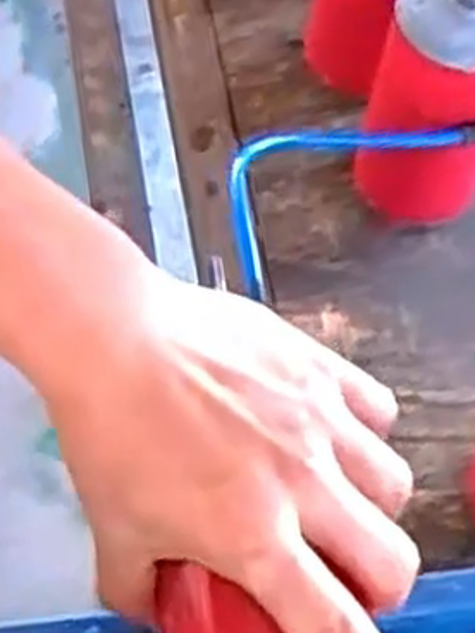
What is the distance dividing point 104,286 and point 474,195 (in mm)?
406

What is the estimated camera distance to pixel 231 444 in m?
0.420

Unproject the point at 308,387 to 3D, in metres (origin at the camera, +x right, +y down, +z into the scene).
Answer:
(0.025, 0.025, 0.441)

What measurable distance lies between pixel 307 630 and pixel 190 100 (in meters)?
0.478

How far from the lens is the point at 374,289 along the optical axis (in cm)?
74.8

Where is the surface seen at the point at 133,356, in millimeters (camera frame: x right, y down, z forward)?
(-35, 13, 410)

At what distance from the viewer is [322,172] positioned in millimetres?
781

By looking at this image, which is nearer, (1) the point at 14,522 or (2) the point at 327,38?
(2) the point at 327,38

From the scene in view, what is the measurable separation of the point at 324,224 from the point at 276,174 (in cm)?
4.4

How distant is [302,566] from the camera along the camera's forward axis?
1.351 ft

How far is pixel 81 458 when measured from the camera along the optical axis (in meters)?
0.429

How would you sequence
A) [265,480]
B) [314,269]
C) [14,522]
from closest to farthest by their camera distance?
1. [265,480]
2. [314,269]
3. [14,522]

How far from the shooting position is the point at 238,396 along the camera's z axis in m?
0.428

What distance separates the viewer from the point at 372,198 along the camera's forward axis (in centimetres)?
75.2

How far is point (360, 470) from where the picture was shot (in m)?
0.449

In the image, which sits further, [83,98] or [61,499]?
[61,499]

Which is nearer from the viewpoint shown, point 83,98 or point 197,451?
point 197,451

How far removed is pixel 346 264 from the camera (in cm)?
75.1

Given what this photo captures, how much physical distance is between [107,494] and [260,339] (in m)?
0.077

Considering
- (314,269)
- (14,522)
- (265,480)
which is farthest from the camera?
(14,522)

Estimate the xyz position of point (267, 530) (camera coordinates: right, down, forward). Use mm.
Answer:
(9, 70, 410)

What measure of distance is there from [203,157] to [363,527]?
395 mm
